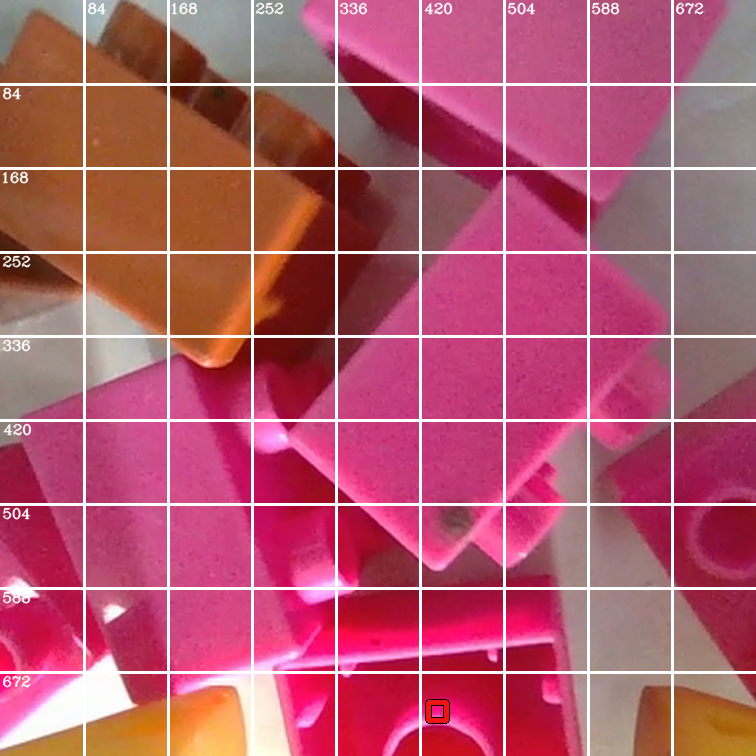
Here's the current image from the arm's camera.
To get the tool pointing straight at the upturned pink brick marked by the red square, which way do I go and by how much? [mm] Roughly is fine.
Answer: 1 mm to the left / 10 mm up
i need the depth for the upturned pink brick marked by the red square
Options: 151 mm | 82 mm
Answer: 82 mm
